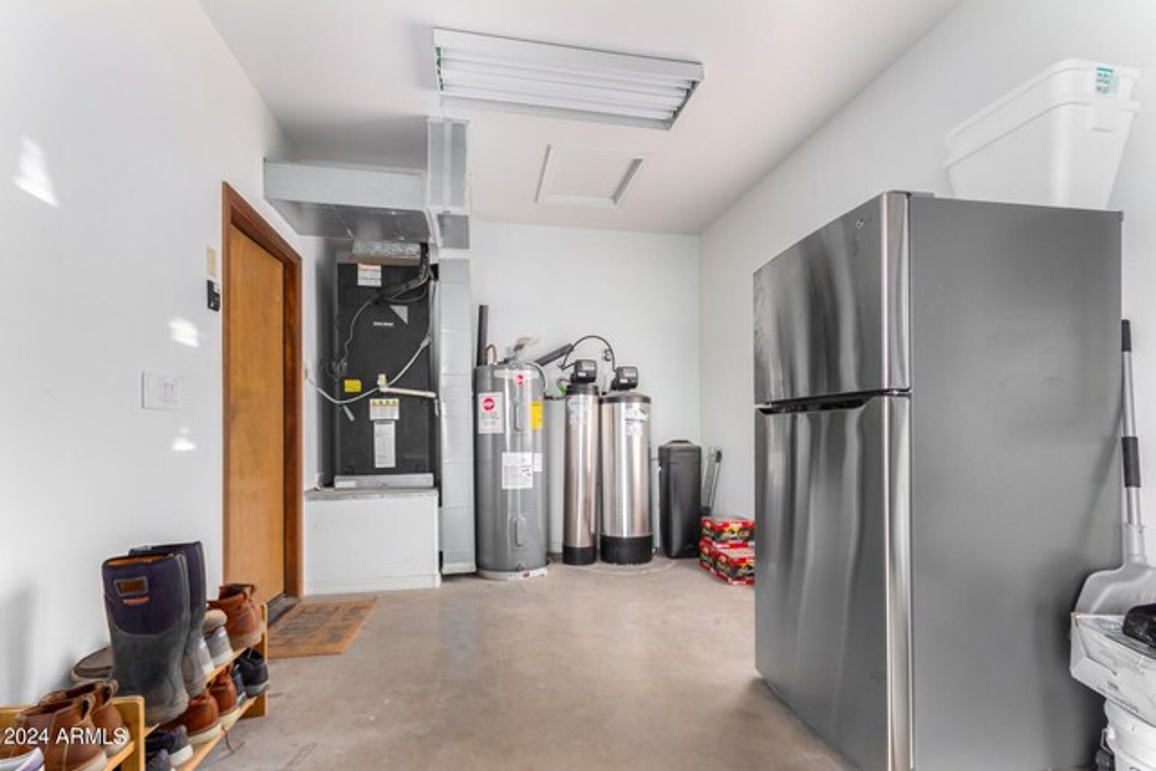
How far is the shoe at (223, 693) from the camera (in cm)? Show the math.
Opposite edges: (218, 672), (233, 724)
Physical span across the view ~ 16.2 cm
Apparent span = sqrt((233 - 218)**2 + (724 - 672)**2) = 54 px
Focal length ~ 540 px
Distance from the camera = focal length * physical span / apparent span = 540 * 16.2 / 54 = 162.0 cm
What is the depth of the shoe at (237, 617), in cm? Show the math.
Opposite edges: (224, 585), (257, 645)
Physical span across the view ~ 23.0 cm
Apparent span = sqrt((257 - 224)**2 + (645 - 585)**2) = 68 px
Distance from the camera = focal length * physical span / apparent span = 540 * 23.0 / 68 = 182.6 cm
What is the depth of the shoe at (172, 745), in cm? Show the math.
Opposite edges: (145, 749), (193, 749)
Physical span across the view ~ 12.0 cm
Apparent span = 193 - 145 = 48 px
Distance from the camera = focal length * physical span / apparent span = 540 * 12.0 / 48 = 135.0 cm
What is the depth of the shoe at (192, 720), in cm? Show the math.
Opposite edges: (209, 690), (171, 728)
Physical span across the view ~ 14.5 cm
Apparent span = sqrt((209 - 171)**2 + (728 - 690)**2) = 54 px
Distance from the camera = focal length * physical span / apparent span = 540 * 14.5 / 54 = 145.0 cm
